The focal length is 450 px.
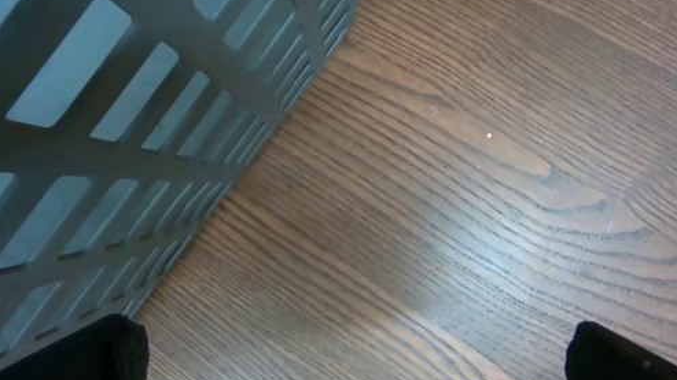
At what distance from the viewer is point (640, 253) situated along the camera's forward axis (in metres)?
0.266

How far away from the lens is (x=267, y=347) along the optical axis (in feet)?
0.930

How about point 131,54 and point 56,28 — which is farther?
point 131,54

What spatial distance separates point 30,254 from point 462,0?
26.7cm

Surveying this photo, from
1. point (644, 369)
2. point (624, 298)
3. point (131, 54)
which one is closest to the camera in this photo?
point (644, 369)

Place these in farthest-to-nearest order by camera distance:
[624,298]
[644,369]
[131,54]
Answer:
1. [624,298]
2. [131,54]
3. [644,369]

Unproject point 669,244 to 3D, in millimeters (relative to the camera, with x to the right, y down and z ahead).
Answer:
(203, 34, 265)

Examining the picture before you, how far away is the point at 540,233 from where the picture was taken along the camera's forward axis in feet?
0.891

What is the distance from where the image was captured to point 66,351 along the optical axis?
0.076 meters

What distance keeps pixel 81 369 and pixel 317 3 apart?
173mm

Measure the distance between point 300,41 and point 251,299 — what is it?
16.2cm

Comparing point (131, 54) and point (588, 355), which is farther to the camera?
point (131, 54)

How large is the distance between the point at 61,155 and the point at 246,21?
0.244 ft

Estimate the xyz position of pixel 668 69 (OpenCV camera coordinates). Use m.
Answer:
(0.207, -0.076, 0.270)

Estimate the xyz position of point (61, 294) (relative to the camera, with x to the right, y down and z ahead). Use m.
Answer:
(-0.097, 0.036, 0.158)

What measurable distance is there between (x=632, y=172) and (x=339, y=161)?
0.182m

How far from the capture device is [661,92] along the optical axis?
0.884 feet

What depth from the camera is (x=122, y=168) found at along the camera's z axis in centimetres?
14.1

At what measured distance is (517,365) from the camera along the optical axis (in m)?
0.269

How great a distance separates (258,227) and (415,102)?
0.127 m

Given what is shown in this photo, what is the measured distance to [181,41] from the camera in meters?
0.124

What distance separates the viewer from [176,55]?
0.126 metres

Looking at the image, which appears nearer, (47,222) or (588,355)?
(588,355)
